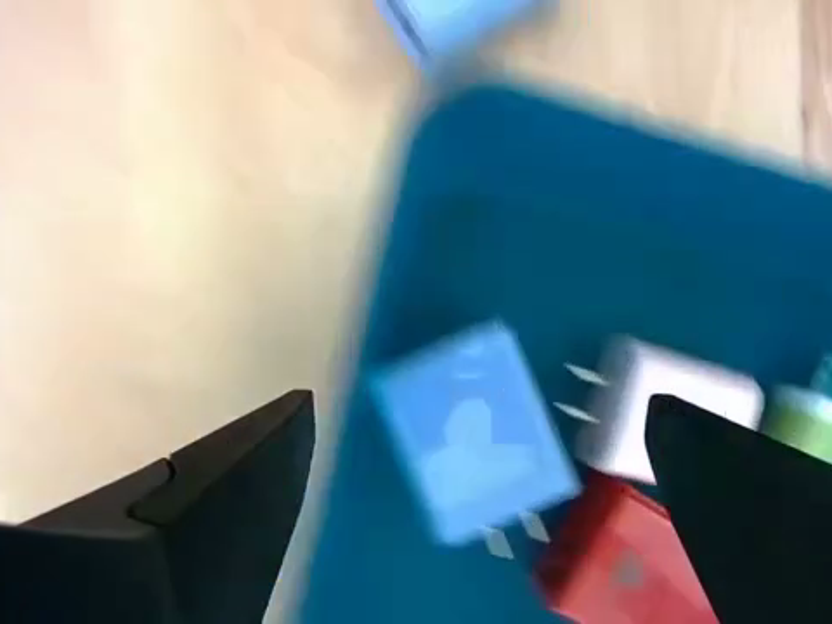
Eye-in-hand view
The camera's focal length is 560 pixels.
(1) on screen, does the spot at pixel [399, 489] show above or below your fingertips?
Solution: Below.
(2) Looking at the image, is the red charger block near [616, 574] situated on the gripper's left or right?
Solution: Right.
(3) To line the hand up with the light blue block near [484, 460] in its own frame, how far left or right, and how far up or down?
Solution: Right 7 mm / down 42 mm.
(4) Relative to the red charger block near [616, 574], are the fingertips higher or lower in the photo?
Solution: Higher.
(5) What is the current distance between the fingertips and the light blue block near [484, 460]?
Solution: 63 mm.
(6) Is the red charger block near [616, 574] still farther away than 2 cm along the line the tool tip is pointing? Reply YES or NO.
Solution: YES.
